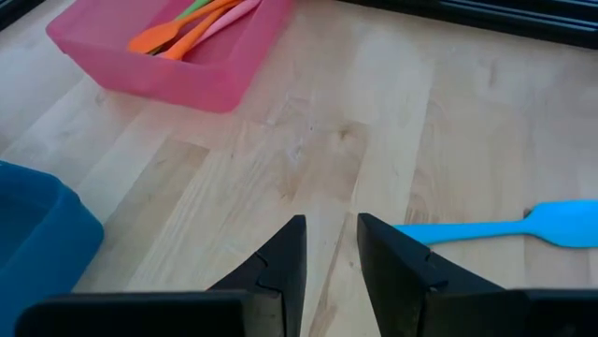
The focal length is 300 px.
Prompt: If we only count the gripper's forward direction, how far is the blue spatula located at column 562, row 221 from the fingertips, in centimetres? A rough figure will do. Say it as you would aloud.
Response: twelve centimetres

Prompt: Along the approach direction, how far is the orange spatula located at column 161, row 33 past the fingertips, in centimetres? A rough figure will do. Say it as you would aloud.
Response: twenty-nine centimetres

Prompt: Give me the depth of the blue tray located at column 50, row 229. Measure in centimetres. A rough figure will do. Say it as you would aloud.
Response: nineteen centimetres

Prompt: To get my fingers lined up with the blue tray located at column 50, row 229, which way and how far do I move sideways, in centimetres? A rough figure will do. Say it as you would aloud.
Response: left seventeen centimetres

